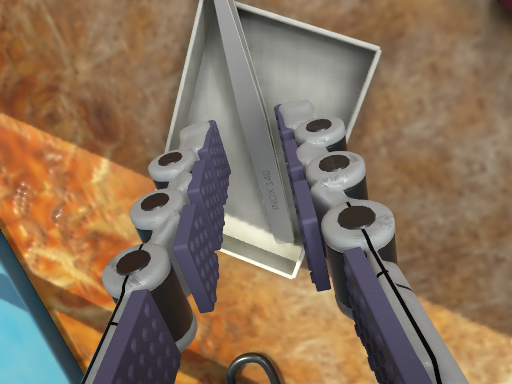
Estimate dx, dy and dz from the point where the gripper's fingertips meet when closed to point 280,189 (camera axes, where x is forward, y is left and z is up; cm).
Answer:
(4.4, -1.2, -0.8)

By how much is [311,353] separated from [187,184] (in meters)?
0.138

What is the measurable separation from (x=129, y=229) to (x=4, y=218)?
0.076 m

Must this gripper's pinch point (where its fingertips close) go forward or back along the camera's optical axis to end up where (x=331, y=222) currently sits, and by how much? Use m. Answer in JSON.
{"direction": "back", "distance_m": 0.056}

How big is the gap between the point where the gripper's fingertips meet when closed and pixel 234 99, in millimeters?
55

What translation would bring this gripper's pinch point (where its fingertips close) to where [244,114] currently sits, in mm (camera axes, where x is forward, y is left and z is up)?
(31, 3, 22)

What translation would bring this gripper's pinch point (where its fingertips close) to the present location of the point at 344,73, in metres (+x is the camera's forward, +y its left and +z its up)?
(0.031, -0.037, 0.038)

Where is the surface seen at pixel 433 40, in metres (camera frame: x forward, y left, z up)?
(0.171, -0.068, 0.058)

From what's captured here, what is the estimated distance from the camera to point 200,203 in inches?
4.85

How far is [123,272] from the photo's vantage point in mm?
95

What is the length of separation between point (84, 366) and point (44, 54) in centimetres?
17.5

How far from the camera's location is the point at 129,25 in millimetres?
198

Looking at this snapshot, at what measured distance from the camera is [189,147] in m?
0.143

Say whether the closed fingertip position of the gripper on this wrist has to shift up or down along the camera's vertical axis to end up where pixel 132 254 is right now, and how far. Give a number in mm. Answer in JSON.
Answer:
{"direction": "down", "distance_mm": 23}

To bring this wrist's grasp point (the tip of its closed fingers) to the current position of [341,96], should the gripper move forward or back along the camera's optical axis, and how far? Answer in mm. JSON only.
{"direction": "forward", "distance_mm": 34}

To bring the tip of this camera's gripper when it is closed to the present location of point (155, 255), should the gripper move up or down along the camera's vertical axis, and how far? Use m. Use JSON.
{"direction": "down", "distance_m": 0.023}

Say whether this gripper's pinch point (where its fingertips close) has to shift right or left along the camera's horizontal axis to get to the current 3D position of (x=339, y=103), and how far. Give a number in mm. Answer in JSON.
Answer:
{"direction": "right", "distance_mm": 36}

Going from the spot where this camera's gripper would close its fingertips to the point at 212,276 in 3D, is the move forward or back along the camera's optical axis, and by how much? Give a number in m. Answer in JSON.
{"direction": "back", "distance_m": 0.035}

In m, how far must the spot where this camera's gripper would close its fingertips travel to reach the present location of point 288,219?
0.057

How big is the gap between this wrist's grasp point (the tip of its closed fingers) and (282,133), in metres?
0.017
